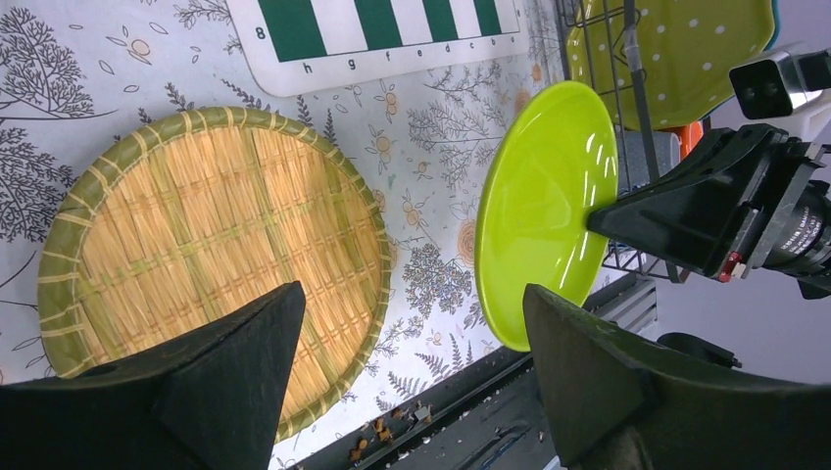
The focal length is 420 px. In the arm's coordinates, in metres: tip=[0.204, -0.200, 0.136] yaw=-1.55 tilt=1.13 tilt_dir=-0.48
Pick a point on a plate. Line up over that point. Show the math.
Plate: at (552, 176)
Where the gripper would land: (253, 278)
Offset right in the image ≈ 0.130 m
Offset up in the image ≈ 0.061 m
Image right, in the arm's axes = (cos(yaw), sin(yaw)) = (cos(-1.55), sin(-1.55)) = (0.021, -1.000)
Image up, in the arm's axes = (-sin(yaw), cos(yaw)) = (1.000, 0.021)
Move = offset right × image right + offset up × image up = 0.130 × (0.021, -1.000) + 0.061 × (1.000, 0.021) = (0.064, -0.129) m
New position = tip + move = (0.204, -0.200) + (0.064, -0.129) = (0.268, -0.329) m
Distance to move = √(0.064² + (-0.129)²) = 0.144 m
Lined up already (within 0.02 m)? 0.144 ≥ 0.02, so no
